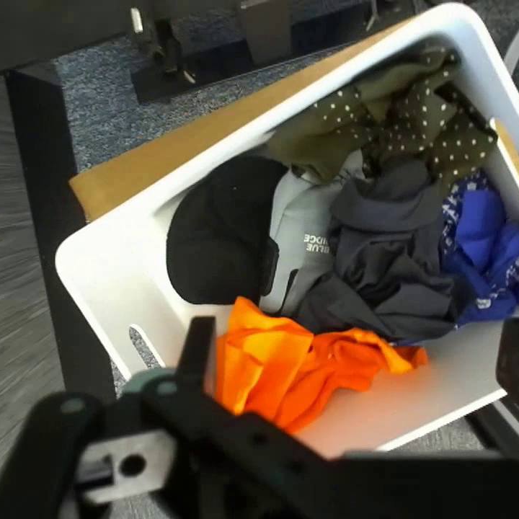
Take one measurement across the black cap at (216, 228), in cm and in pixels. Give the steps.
Physical span ~ 10.1 cm
Opposite edges: (170, 224), (268, 234)
Span in the image = sqrt((268 - 170)**2 + (234 - 224)**2) = 99 px
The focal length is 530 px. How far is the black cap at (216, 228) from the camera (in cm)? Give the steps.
Depth = focal length * physical span / span in the image = 530 * 10.1 / 99 = 54.1 cm
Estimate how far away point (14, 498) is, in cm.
8.3
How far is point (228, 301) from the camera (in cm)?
56.3
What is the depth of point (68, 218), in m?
1.209
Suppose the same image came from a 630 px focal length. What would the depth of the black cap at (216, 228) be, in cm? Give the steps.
Depth = focal length * physical span / span in the image = 630 * 10.1 / 99 = 64.3 cm
